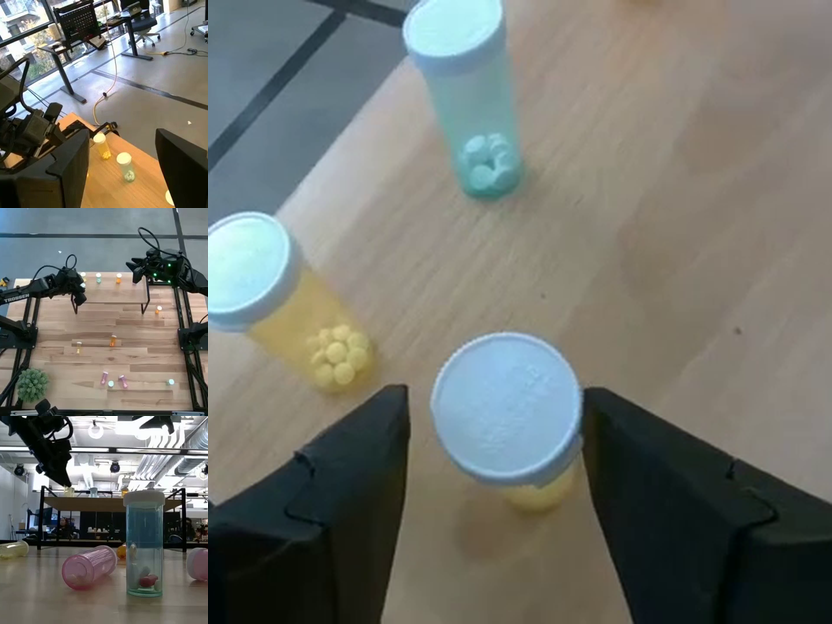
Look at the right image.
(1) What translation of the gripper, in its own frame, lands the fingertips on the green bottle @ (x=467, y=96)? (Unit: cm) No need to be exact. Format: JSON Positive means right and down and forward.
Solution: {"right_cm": -1, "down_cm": -6, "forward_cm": 7}
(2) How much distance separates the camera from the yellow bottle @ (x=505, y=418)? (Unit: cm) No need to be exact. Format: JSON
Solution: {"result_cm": 10}
